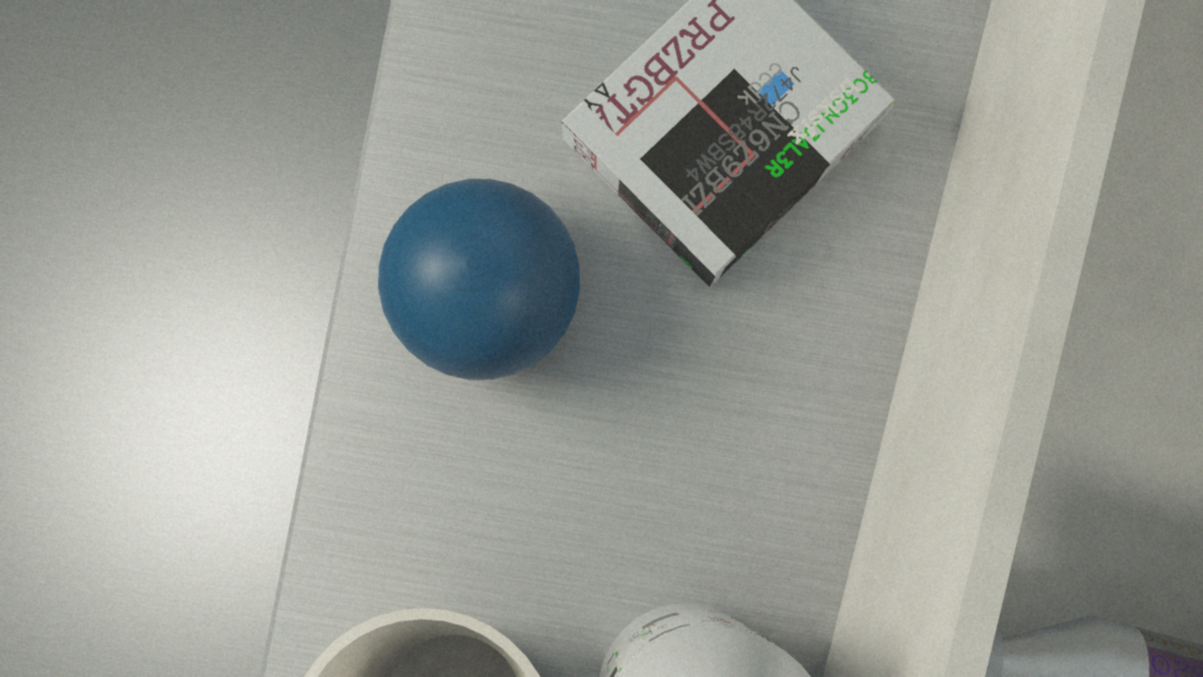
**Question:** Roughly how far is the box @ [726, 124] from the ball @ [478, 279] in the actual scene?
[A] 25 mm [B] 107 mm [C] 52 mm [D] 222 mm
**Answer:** [B]

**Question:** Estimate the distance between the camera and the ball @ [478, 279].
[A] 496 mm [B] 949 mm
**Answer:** [A]

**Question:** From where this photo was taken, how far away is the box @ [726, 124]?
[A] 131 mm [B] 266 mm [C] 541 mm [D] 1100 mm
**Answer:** [C]

